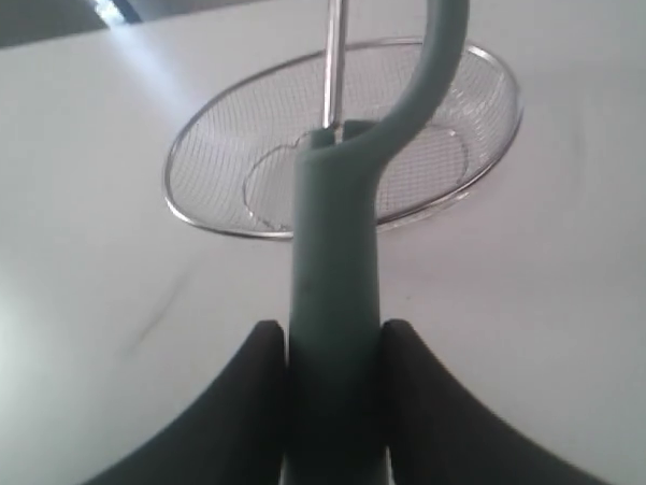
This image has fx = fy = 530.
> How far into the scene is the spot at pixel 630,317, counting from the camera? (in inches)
12.9 inches
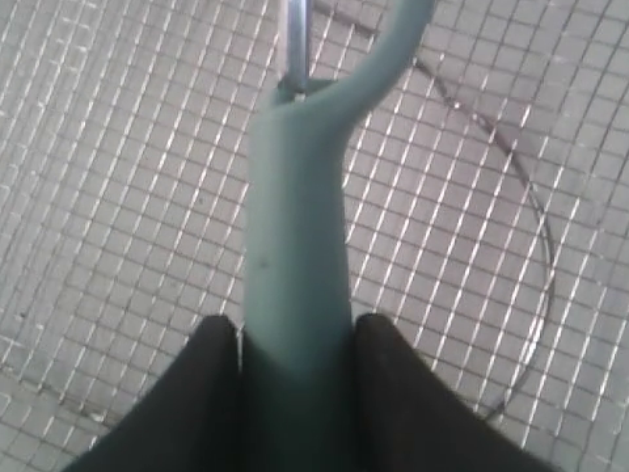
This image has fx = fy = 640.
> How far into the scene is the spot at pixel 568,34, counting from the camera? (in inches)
6.7 inches
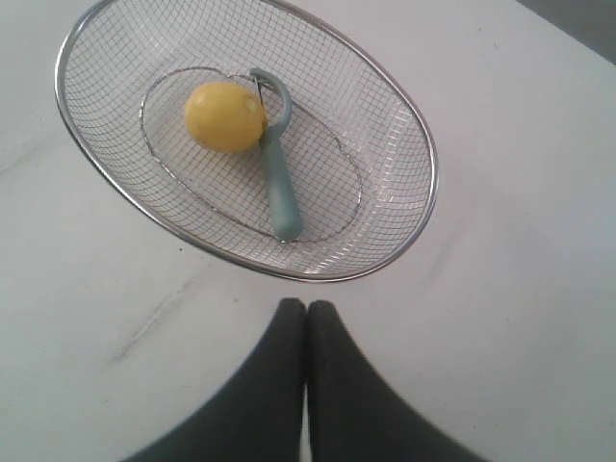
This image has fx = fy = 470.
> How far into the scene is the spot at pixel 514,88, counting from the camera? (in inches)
18.9 inches
